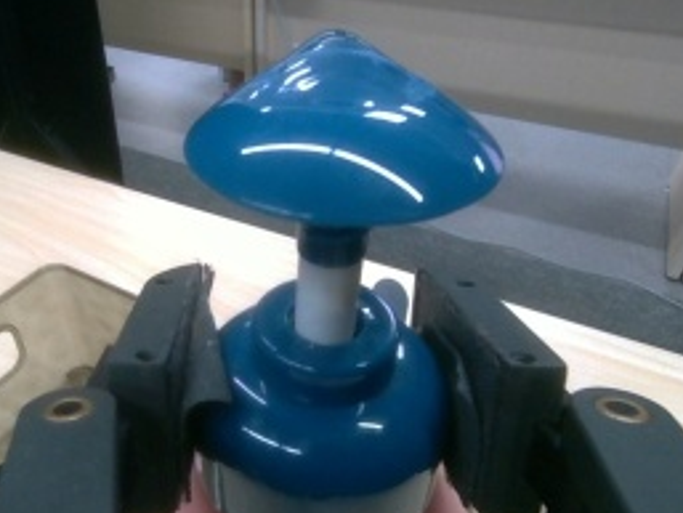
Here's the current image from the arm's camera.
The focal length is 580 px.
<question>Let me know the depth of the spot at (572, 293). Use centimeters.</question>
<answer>161.3 cm</answer>
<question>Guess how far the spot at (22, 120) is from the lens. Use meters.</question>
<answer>1.415 m</answer>
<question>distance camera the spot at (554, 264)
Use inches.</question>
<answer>67.5 in</answer>
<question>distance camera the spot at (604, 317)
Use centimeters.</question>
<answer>154.5 cm</answer>
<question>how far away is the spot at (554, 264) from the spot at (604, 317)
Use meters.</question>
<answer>0.223 m</answer>
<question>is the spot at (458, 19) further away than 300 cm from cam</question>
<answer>no</answer>
